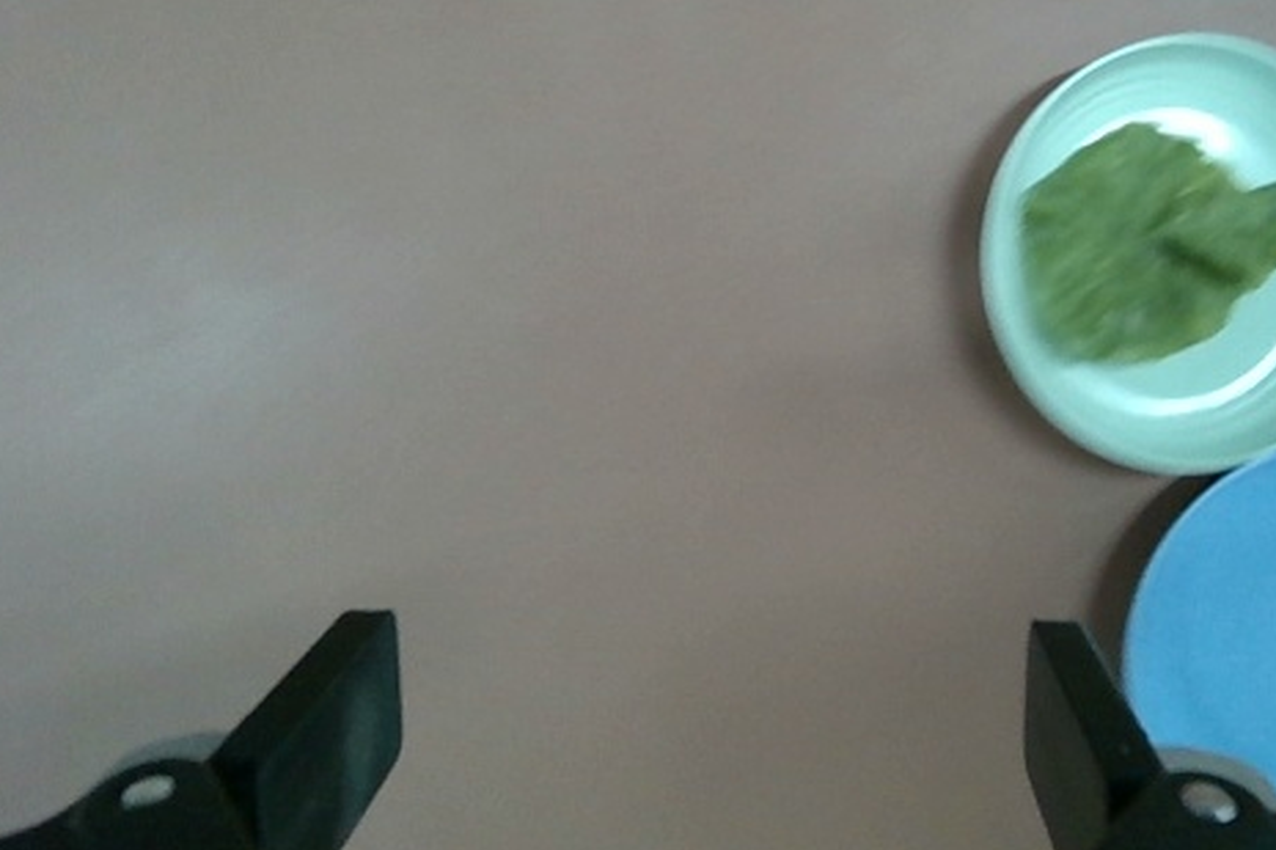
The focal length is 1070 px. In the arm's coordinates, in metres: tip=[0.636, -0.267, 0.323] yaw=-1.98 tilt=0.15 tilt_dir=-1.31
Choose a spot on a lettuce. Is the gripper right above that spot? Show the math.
Lettuce: at (1153, 237)
Going straight down, the gripper lands at: (677, 405)
Offset right in the picture ≈ 0.224 m
Offset up in the picture ≈ 0.074 m
Picture right, in the arm's axes = (cos(yaw), sin(yaw)) = (cos(-1.98), sin(-1.98)) = (-0.398, -0.917)
Picture up, in the arm's axes = (-sin(yaw), cos(yaw)) = (0.917, -0.398)
Move = offset right × picture right + offset up × picture up = 0.224 × (-0.398, -0.917) + 0.074 × (0.917, -0.398) = (-0.021, -0.235) m
New position = tip + move = (0.636, -0.267) + (-0.021, -0.235) = (0.615, -0.502) m
Distance to move = √((-0.021)² + (-0.235)²) = 0.236 m
Lined up (within 0.02 m)? 0.236 ≥ 0.02, so no
